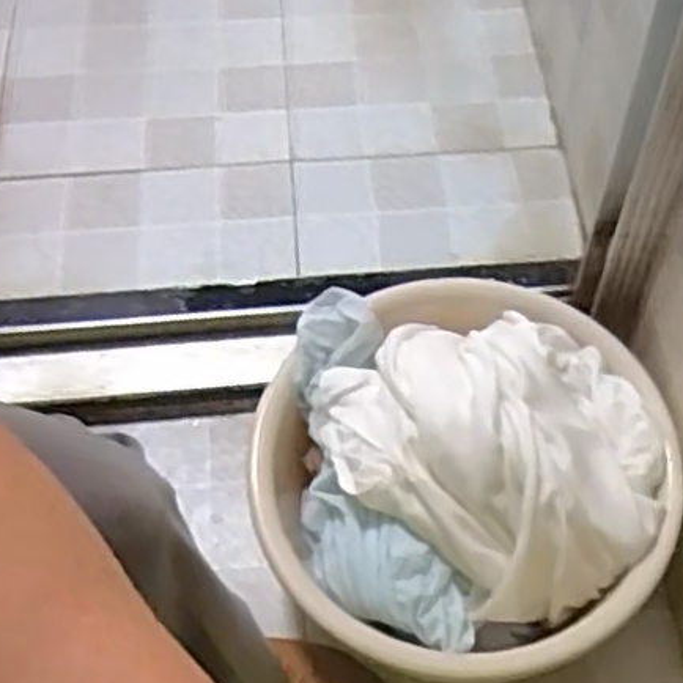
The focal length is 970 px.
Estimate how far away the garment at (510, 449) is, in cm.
72.4
